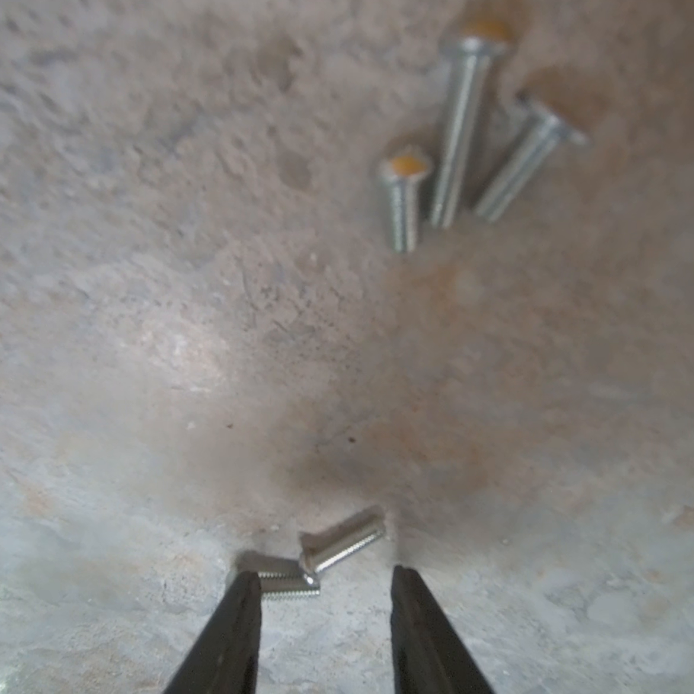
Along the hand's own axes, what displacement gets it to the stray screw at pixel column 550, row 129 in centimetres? 3.2 cm right, 9.0 cm up, 0.3 cm forward.
